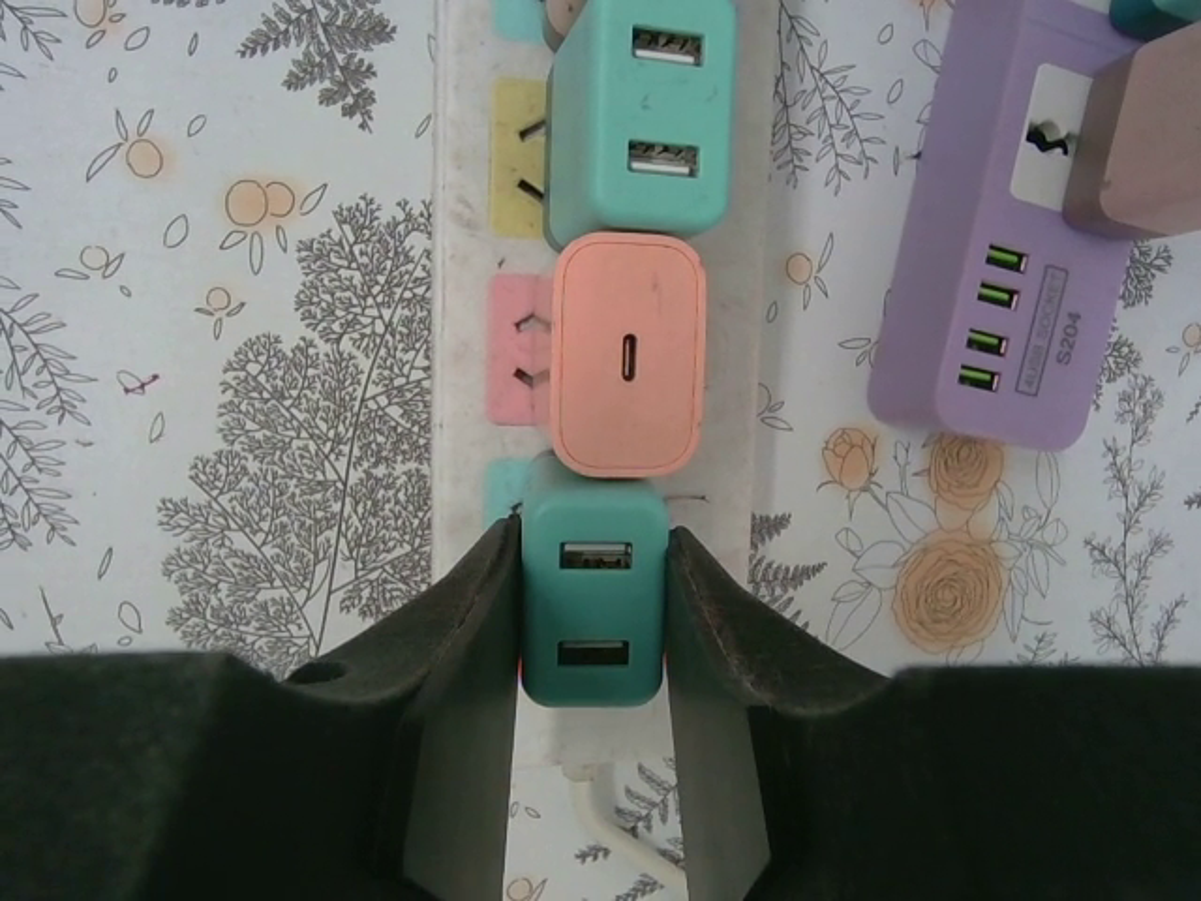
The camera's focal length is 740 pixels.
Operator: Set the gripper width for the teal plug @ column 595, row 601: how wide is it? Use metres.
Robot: 0.020 metres
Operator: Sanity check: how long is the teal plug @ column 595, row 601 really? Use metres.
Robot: 0.039 metres
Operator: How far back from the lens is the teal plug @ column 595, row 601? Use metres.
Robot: 0.125 metres
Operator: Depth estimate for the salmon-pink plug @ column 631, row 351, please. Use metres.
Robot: 0.129 metres
